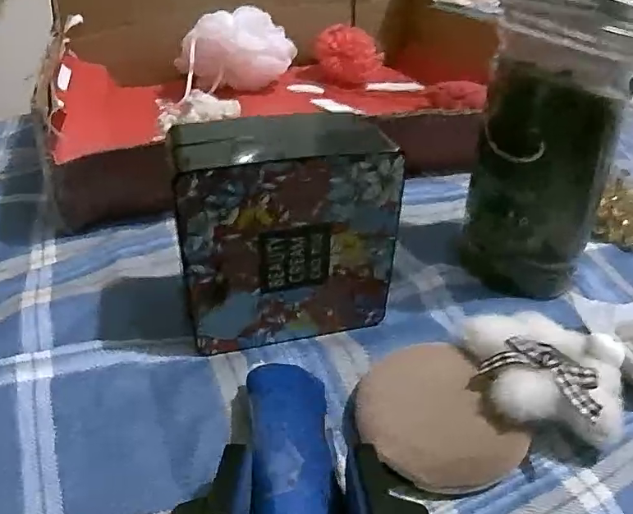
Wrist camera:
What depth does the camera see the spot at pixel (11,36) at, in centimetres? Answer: It's about 100.2 cm away.
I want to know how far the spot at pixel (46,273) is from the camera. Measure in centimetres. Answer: Close to 19.5 cm.
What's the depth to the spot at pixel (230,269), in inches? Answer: 5.9 in.
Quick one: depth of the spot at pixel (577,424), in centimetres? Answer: Looks like 12.8 cm.
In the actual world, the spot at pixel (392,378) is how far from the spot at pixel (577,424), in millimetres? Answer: Estimated: 58 mm.
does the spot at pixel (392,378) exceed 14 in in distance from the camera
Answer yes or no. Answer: no
